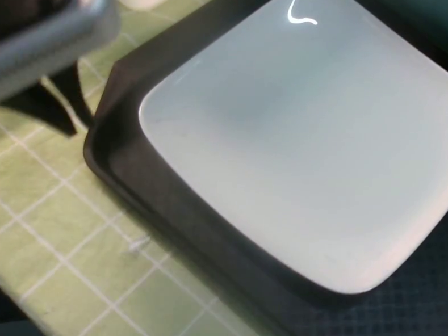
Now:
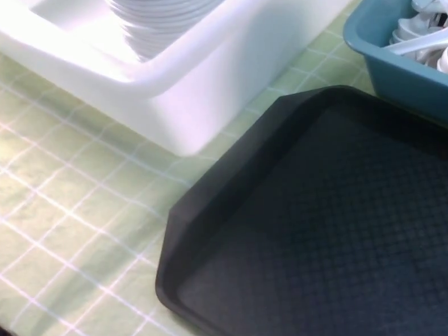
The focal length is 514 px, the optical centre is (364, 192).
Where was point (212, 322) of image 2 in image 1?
[140, 199]
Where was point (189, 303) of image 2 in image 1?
[116, 175]
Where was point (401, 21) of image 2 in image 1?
out of view
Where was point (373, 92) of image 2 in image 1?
out of view
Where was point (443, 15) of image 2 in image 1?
out of view
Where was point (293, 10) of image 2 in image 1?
out of view
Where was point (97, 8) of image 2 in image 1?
out of view
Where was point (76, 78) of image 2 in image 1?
out of view
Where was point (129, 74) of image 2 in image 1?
out of view
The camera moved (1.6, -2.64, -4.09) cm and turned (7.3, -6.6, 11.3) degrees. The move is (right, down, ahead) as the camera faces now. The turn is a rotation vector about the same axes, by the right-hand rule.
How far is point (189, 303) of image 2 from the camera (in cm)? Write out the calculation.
Match in image 1: (116, 175)
Lens distortion: small
Without the rotation = (116, 175) rotated by (-7.3, 6.6, -11.3) degrees = (191, 281)
Disparity in y = 281 − 303 = -22 px
Pixels from centre = 281 − 192 = 89 px
Depth = (focal length × move down − pixels from centre × move ahead) ÷ disparity = (514 × (-2.64) − 89 × (-4.09)) ÷ (-22) = (-1356.96 − (-364.01)) ÷ (-22) = -992.95 ÷ (-22) = 45.1 cm
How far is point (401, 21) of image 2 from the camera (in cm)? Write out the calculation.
Match in image 1: out of view, so can't triangulate
Depth by eye ≈ 56.2 cm
